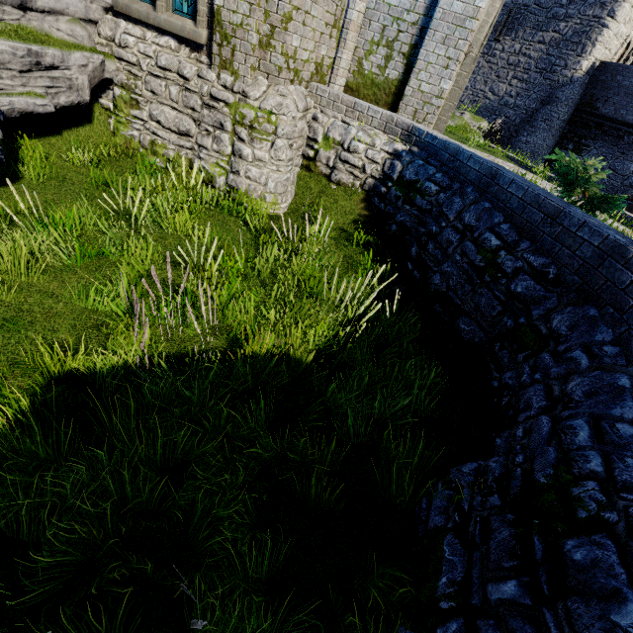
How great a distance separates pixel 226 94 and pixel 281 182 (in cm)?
203

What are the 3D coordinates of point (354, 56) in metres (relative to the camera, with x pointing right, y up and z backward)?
(1.00, 6.81, -8.30)

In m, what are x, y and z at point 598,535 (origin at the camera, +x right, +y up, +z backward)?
(1.73, -1.34, -1.94)

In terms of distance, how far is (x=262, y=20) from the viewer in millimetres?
6105

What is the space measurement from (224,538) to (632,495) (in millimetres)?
2877

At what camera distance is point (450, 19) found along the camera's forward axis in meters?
7.13

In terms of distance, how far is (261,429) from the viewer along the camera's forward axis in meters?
3.48

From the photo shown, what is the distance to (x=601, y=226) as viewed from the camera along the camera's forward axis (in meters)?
3.97

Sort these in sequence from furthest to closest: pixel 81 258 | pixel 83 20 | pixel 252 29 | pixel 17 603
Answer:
pixel 83 20 > pixel 252 29 > pixel 81 258 > pixel 17 603

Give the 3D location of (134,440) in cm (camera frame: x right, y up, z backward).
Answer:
(-179, -121, -310)

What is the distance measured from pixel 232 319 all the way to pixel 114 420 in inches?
81.3

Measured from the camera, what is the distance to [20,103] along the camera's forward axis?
5.67 m

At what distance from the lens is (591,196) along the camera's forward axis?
5.12 meters

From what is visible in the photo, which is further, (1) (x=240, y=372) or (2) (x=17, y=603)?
(1) (x=240, y=372)

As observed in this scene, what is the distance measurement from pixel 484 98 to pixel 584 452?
30625 mm

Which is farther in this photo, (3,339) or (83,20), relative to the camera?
(83,20)

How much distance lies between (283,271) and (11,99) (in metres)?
5.63

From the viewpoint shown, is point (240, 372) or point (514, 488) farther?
point (240, 372)

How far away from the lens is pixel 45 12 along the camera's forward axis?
6.12 m

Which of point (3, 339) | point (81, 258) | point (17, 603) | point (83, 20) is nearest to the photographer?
point (17, 603)

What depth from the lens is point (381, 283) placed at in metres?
6.41

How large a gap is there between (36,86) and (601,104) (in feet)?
97.4

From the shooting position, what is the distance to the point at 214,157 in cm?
750
